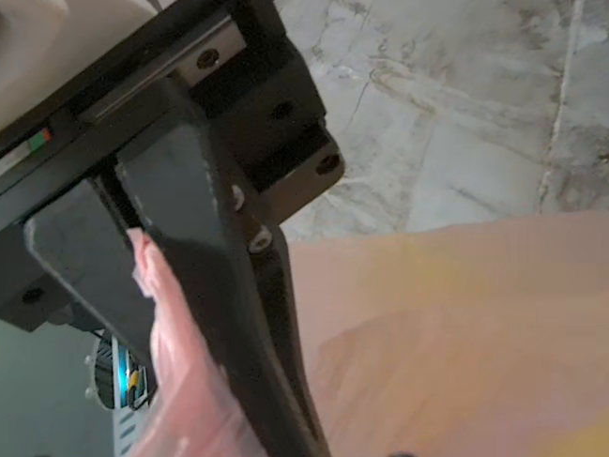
Estimate how far from the lens pixel column 259, row 153 is. (in centimetres)
17

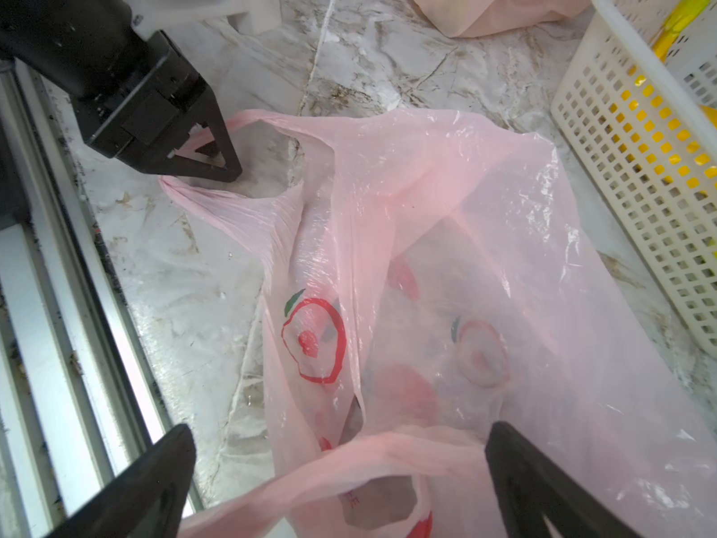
Estimate how far from the lens pixel column 425, row 319 is. (in centimetres)
25

